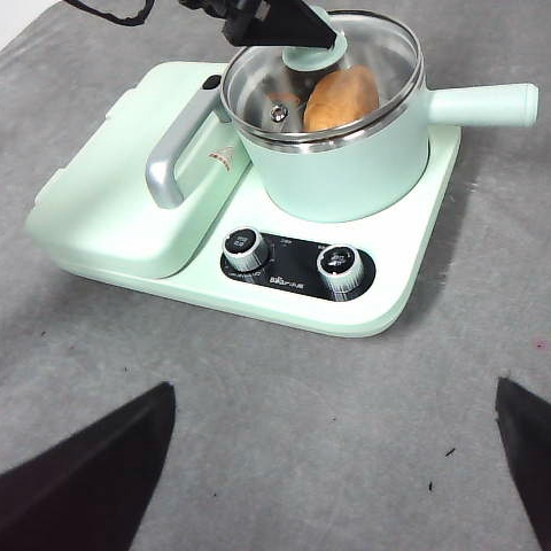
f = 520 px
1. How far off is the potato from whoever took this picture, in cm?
39.2
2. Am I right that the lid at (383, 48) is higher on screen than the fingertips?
yes
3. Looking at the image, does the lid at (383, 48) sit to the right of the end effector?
yes
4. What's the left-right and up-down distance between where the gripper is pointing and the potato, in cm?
right by 0.7; up by 5.5
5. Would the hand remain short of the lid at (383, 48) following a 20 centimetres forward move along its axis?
yes
